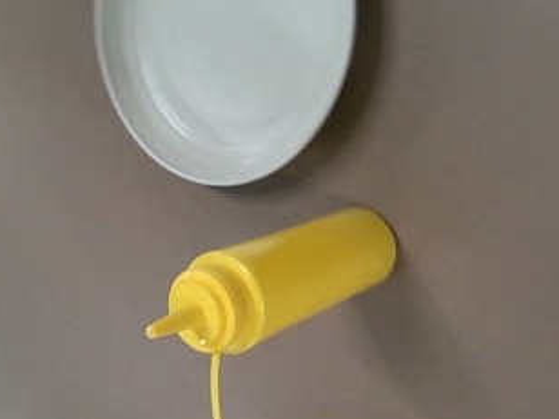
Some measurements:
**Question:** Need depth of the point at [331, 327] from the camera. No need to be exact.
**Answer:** ~44 cm

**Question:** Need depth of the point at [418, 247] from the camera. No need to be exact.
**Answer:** ~40 cm

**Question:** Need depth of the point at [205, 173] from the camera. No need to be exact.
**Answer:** ~45 cm

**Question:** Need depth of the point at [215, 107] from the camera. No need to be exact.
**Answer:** ~46 cm

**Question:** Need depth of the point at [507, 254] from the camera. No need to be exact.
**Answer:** ~37 cm

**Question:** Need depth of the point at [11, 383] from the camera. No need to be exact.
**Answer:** ~68 cm

